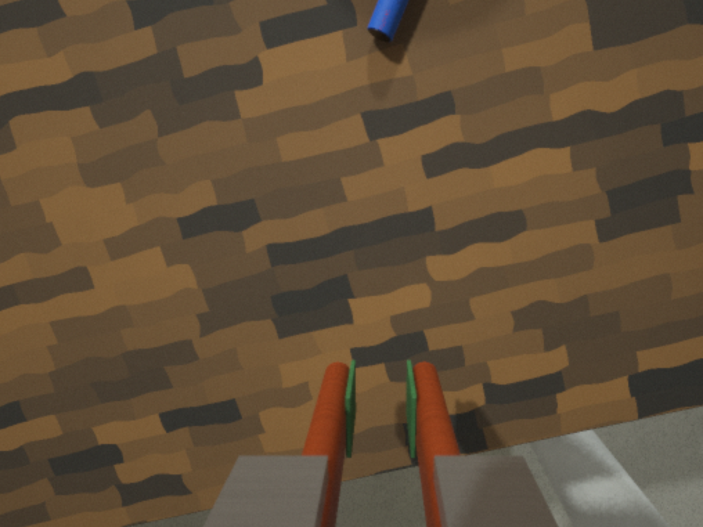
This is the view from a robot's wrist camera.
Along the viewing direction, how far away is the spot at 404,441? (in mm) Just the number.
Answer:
189
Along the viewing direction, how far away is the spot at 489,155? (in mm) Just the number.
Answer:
156
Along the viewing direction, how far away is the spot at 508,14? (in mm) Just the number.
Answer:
143
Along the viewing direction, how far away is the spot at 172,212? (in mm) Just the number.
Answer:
174
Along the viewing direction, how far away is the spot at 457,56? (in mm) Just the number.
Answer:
148
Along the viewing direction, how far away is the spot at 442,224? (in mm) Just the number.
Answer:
164
